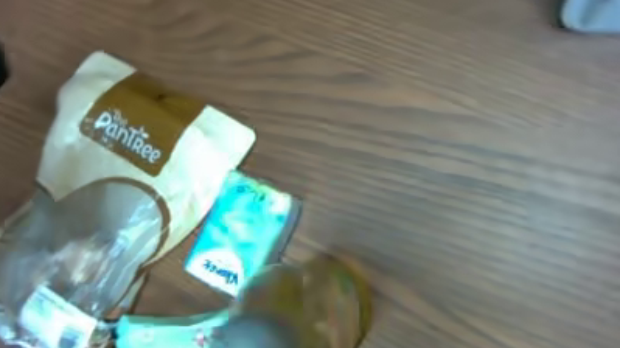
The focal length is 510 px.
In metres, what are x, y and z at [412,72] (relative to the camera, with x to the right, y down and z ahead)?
(0.070, -0.068, 0.343)

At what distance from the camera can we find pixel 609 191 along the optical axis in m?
0.301

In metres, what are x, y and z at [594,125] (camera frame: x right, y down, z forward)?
(0.177, -0.030, 0.310)

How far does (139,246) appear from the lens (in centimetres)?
34.8

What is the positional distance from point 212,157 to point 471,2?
0.204 metres

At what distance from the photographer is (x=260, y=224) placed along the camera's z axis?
1.067ft

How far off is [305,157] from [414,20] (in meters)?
0.119

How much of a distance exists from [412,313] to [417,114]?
0.430ft

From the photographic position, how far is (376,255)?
0.330 metres

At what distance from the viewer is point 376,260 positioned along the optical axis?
0.330m

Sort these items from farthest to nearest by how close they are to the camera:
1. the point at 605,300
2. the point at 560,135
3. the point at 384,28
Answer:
the point at 384,28, the point at 560,135, the point at 605,300

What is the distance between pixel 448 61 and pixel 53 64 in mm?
309

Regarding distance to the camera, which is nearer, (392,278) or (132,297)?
(392,278)

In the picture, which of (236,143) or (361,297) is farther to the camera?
(236,143)

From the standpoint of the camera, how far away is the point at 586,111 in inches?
12.28

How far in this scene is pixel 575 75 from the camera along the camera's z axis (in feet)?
1.039

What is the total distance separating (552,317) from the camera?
0.298 m

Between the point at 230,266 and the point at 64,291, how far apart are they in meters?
0.121

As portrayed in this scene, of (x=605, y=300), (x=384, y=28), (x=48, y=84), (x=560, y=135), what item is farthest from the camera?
(x=48, y=84)

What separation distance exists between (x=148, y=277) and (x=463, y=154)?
24.1 centimetres

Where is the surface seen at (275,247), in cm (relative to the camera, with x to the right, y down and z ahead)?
(-2.2, 4.9, 32.9)

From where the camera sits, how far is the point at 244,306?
7.77 inches

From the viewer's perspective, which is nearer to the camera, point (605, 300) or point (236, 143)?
point (605, 300)
